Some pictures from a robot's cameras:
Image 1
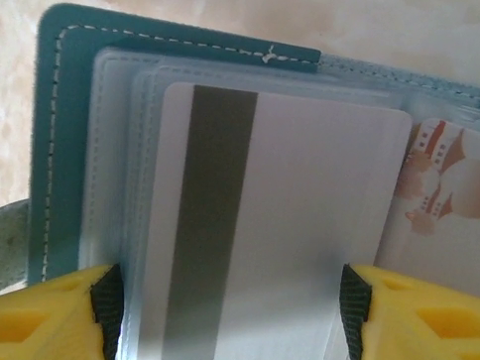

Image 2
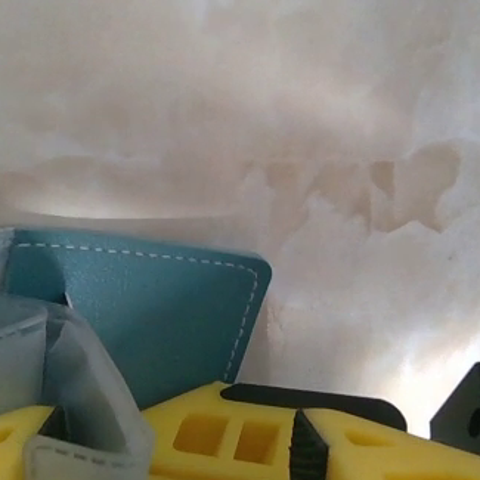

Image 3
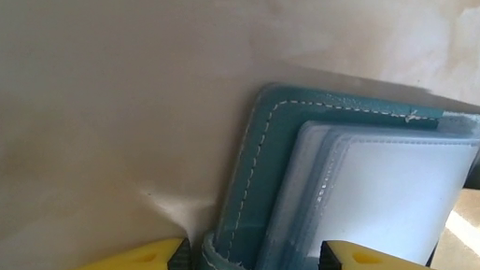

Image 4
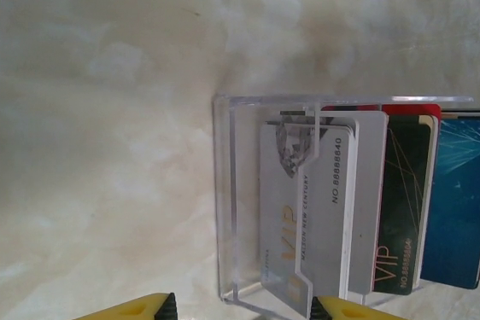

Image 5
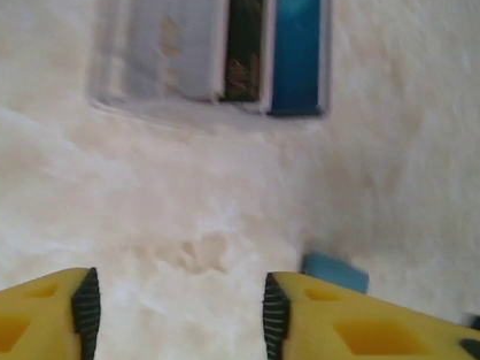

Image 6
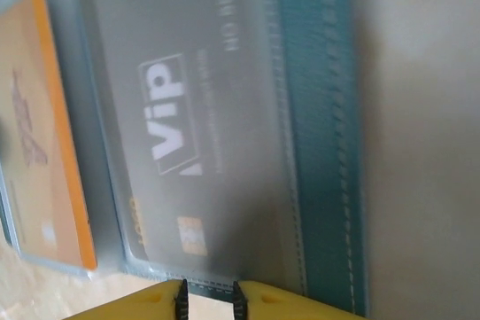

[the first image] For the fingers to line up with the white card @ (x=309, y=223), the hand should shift 18mm right.
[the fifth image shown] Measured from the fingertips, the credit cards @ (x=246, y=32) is 193mm away.
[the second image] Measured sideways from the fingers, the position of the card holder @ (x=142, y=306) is 8mm left.
